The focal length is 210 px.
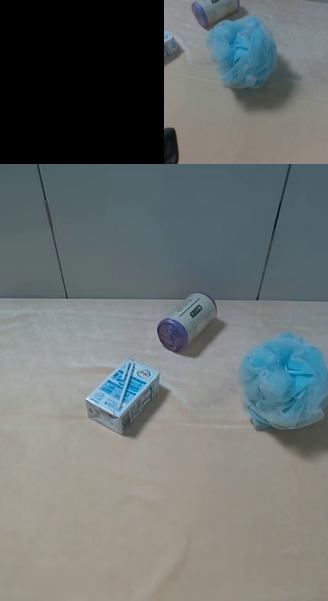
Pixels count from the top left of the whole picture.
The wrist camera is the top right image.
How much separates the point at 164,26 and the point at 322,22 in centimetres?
42.6

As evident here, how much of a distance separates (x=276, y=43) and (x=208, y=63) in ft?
0.574

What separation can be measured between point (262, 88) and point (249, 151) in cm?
13.4

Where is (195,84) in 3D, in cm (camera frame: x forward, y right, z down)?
(45.3, -11.1, 0.6)

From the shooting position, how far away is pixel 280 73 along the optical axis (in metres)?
0.461

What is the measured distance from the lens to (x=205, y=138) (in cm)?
37.8

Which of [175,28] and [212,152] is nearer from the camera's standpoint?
[212,152]

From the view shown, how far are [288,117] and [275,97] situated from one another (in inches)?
2.01

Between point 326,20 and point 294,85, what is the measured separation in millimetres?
245

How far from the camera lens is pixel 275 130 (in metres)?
0.379

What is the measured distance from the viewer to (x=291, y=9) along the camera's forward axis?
604 millimetres

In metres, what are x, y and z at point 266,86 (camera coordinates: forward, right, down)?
(0.441, 0.045, 0.009)

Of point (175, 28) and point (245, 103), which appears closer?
point (245, 103)

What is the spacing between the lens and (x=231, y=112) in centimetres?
40.7

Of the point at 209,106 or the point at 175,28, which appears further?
the point at 175,28

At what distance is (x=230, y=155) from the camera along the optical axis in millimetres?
357

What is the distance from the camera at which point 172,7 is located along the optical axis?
0.629 m

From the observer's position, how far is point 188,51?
1.694 feet

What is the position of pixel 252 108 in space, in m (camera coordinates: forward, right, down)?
(0.410, 0.013, 0.052)

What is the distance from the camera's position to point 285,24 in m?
0.565

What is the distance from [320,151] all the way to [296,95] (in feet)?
0.387
